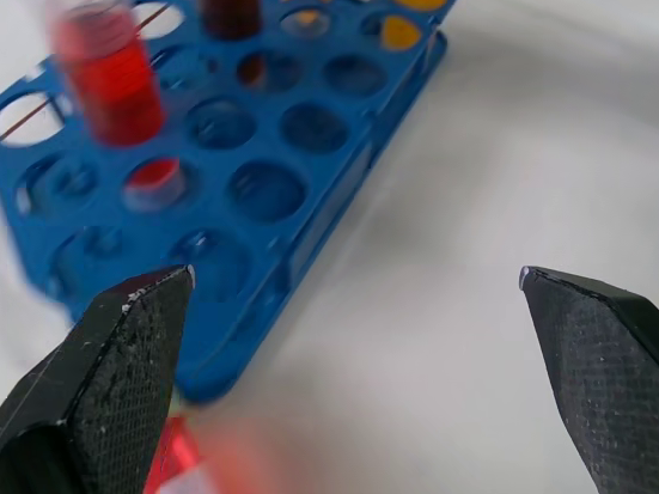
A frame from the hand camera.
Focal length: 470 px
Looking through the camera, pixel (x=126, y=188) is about 6.4 inches away.
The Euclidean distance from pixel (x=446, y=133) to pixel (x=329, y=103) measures 3.3 inches.
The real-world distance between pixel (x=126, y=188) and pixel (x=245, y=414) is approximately 3.6 inches.
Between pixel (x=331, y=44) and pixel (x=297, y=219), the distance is 3.6 inches.
